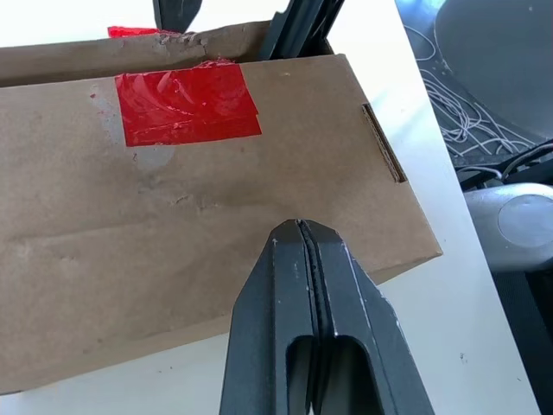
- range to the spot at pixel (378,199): 10.5 cm
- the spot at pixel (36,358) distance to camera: 7.3 cm
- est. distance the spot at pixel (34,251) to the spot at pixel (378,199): 9.3 cm
